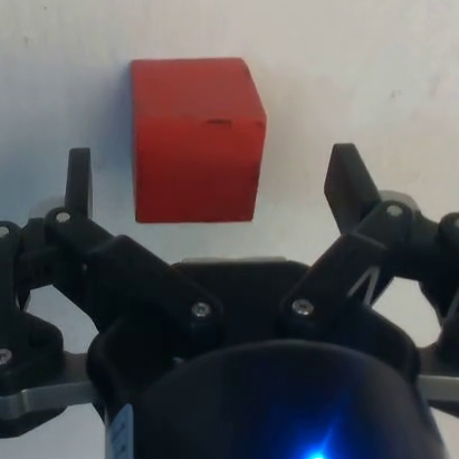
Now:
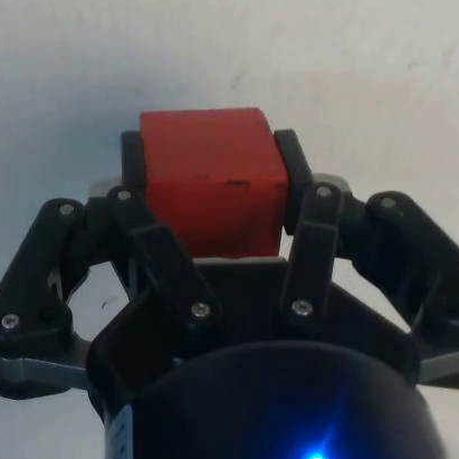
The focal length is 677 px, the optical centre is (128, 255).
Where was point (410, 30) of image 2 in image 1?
[394, 57]
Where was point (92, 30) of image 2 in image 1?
[38, 58]
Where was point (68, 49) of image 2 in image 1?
[11, 79]
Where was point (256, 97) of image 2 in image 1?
hidden
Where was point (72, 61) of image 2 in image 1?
[16, 92]
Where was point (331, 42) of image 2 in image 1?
[307, 71]
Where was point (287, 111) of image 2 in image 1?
hidden
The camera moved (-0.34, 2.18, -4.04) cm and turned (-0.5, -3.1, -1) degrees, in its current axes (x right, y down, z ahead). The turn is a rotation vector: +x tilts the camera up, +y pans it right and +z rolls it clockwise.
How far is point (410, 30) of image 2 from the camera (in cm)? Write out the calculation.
Match in image 1: (394, 57)
Lens distortion: small
Corrected for the turn = (394, 57) rotated by (0.5, 3.1, 1) degrees = (442, 51)
Parallax in x = 442 - 410 = 32 px
Pixels from centre = 442 - 128 = 314 px
Depth = (focal length · move right - pixels from centre · move ahead) / parallax = (677 · (-0.34) - 314 · (-4.04)) / 32 = (-230.18 - (-1268.56)) / 32 = 1038.38 / 32 = 32.4 cm
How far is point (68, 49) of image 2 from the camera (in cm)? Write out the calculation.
Match in image 1: (11, 79)
Lens distortion: small
Corrected for the turn = (11, 79) rotated by (0.5, 3.1, 1) degrees = (51, 72)
Parallax in y = 72 - 49 = 23 px
Pixels from centre = 72 - 255 = -183 px
Depth = (focal length · move down - pixels from centre · move ahead) / parallax = (677 · 2.18 - (-183) · (-4.04)) / 23 = (1475.86 - 739.32) / 23 = 736.54 / 23 = 32.0 cm
